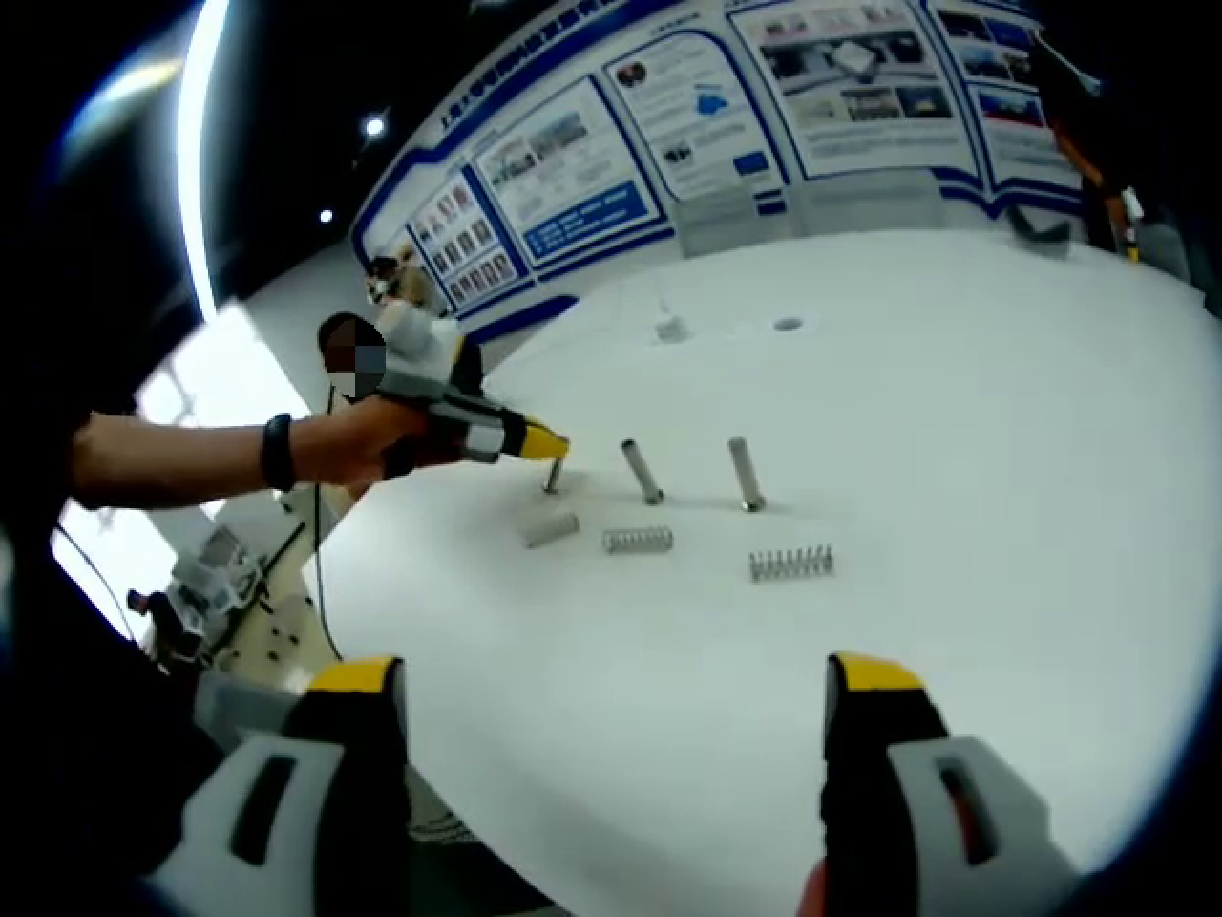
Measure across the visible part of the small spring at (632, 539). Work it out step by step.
Real size: about 5.2 cm
Endpoints: (604, 539), (673, 539)
Size in pixels = 673 - 604 = 69 px
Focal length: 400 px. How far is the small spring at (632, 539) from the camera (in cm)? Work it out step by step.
Distance = focal length * real size / size in pixels = 400 * 5.2 / 69 = 30.1 cm
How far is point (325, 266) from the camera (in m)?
3.17
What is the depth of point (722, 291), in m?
0.67
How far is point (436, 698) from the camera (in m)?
0.25
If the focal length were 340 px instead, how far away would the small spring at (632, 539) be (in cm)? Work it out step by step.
Distance = focal length * real size / size in pixels = 340 * 5.2 / 69 = 25.6 cm
